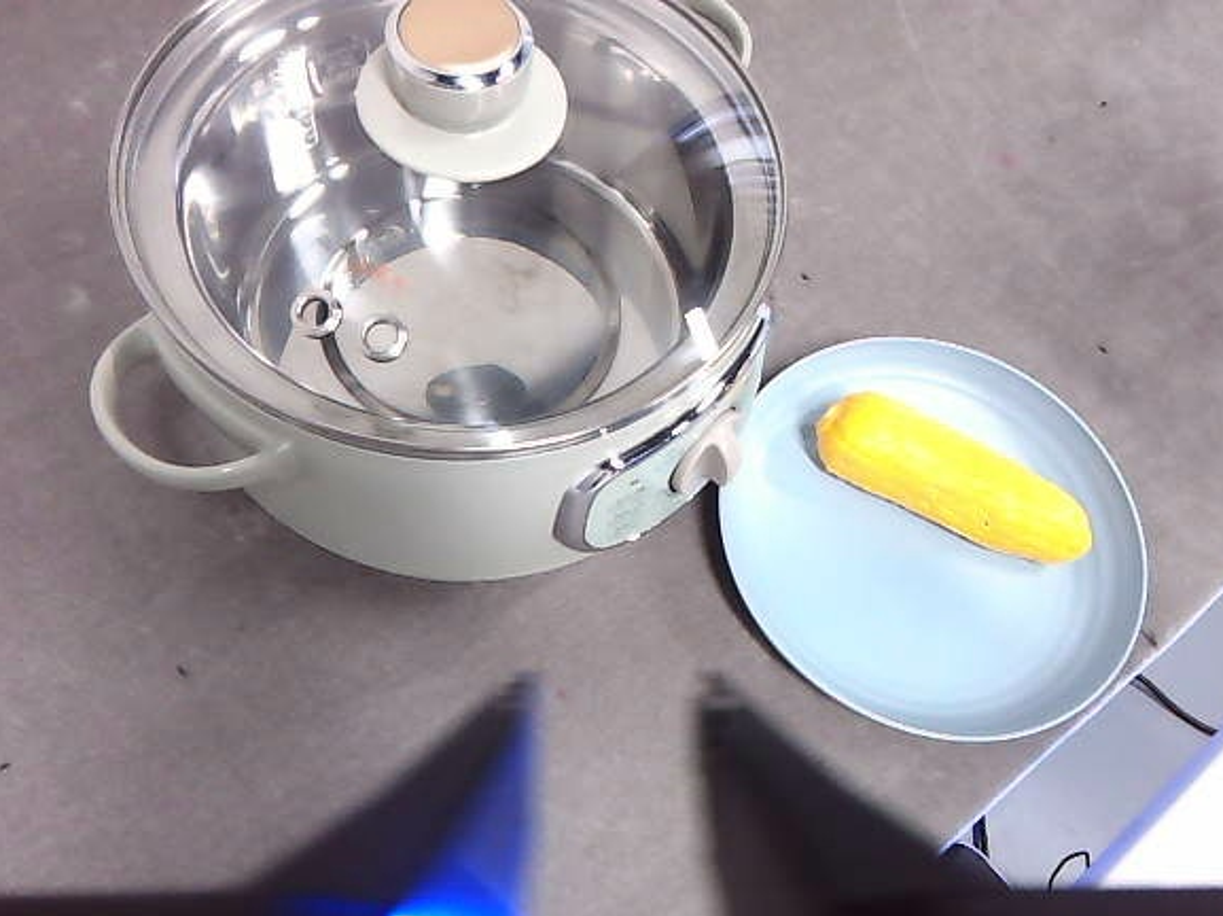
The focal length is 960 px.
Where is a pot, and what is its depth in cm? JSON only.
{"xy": [452, 244], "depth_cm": 44.5}
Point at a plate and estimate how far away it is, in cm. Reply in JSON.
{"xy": [935, 635], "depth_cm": 43.7}
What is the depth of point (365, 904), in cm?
7.1
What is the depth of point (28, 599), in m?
0.412
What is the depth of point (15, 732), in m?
0.390
